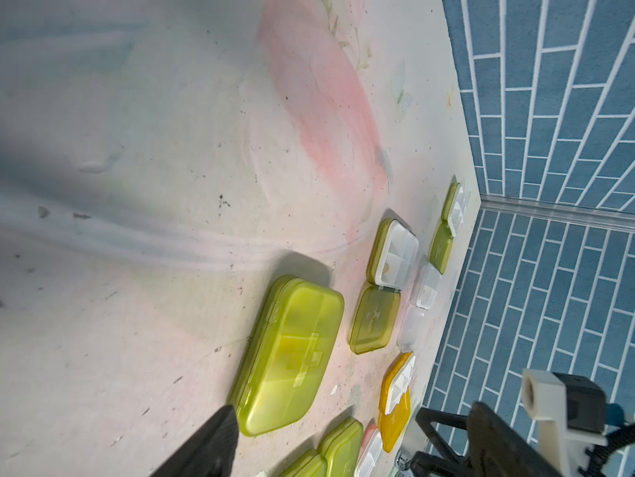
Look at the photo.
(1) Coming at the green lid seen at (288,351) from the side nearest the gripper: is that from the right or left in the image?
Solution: right
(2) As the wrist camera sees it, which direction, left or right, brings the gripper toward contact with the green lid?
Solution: left
